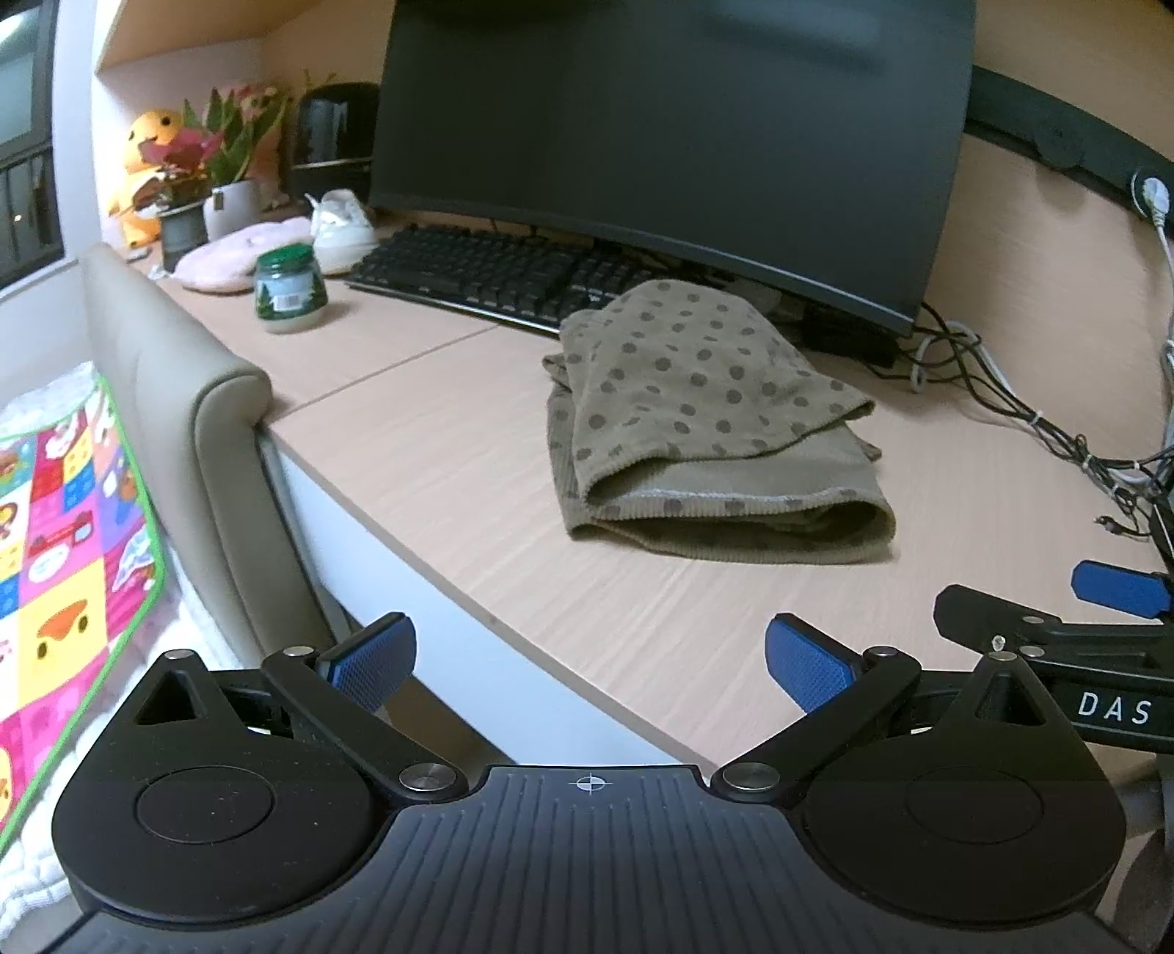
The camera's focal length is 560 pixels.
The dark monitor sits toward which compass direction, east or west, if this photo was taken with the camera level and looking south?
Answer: west
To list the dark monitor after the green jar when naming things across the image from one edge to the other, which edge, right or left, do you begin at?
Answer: left
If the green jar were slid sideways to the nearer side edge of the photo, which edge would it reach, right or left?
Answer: left
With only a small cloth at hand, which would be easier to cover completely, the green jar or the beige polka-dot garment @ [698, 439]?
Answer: the green jar
